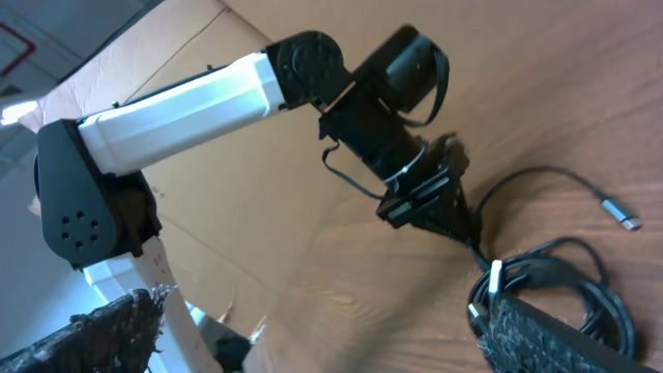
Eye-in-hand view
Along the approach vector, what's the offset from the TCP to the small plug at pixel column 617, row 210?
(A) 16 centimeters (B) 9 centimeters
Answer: (A)
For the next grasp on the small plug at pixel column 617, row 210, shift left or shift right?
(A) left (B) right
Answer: (B)
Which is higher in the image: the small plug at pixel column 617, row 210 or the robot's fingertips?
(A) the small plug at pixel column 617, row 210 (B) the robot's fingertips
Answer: (A)
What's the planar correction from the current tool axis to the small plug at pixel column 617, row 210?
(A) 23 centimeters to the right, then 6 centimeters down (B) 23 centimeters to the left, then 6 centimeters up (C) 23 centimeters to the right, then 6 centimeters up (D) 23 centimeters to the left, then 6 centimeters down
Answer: (A)
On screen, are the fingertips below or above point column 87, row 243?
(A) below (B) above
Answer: (A)
